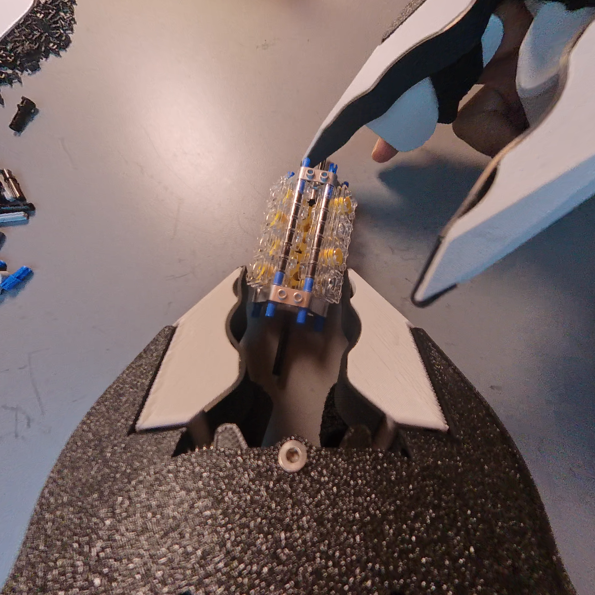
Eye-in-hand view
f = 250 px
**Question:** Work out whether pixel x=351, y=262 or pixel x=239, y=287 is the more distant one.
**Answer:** pixel x=351, y=262

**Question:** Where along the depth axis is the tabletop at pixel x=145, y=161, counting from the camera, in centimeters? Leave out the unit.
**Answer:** 17.2

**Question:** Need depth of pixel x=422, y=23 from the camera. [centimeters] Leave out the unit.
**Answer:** 10.9

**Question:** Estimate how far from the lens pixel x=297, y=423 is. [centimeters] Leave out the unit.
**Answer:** 13.3

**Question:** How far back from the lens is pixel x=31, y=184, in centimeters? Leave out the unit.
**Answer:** 16.5

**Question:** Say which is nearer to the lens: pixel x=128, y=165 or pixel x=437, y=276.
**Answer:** pixel x=437, y=276

